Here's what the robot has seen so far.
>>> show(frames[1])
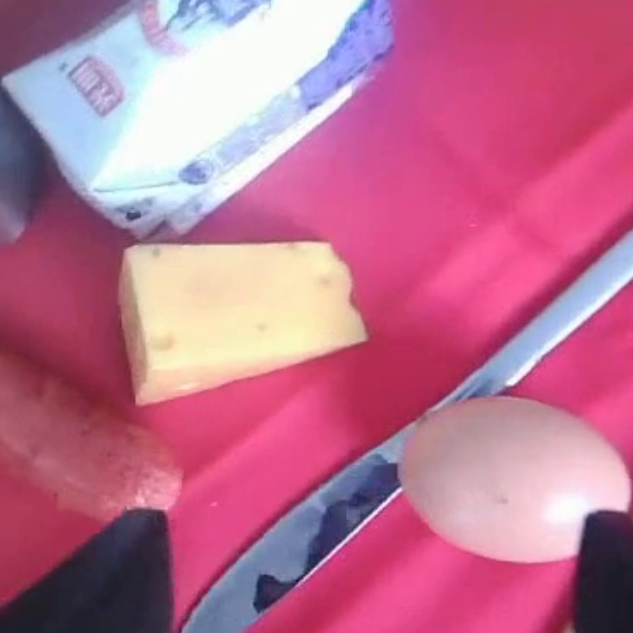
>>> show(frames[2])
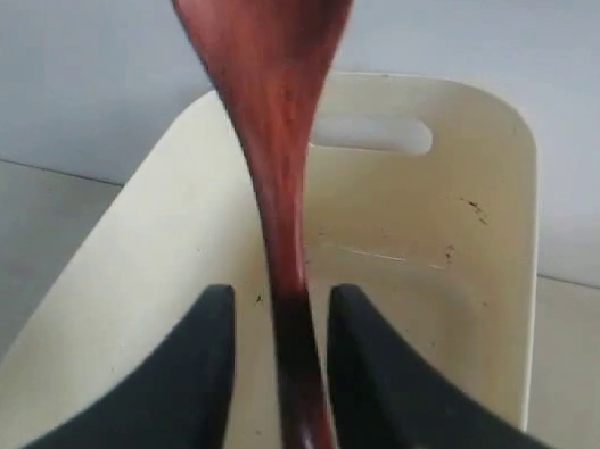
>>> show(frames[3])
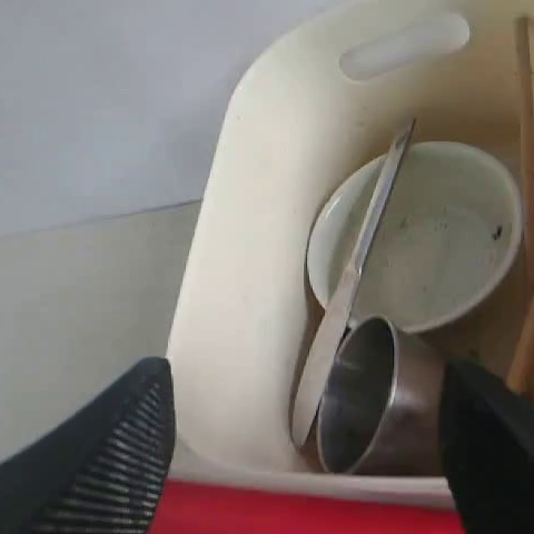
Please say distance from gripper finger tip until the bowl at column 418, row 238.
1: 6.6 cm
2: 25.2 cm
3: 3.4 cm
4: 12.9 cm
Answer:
2
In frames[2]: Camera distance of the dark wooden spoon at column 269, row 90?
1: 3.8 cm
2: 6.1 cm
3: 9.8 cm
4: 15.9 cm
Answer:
3
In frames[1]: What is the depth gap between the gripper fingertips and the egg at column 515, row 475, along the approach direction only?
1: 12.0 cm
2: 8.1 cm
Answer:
2
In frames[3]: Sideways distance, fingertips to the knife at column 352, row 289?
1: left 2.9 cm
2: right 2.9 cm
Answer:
2
